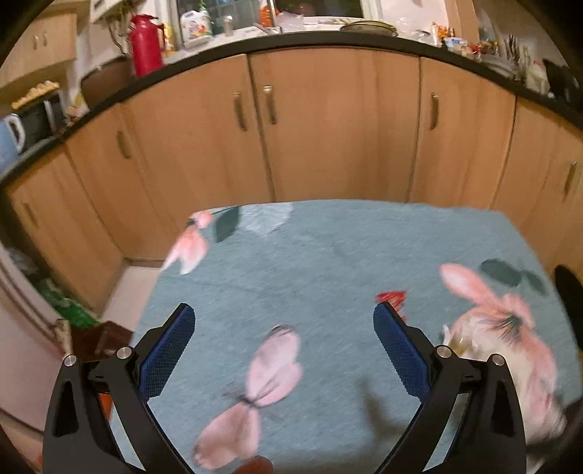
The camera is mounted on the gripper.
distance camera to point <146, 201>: 68.9 cm
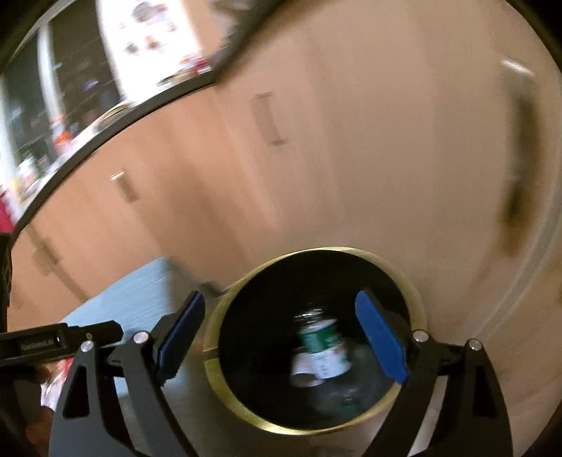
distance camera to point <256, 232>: 77.6 cm
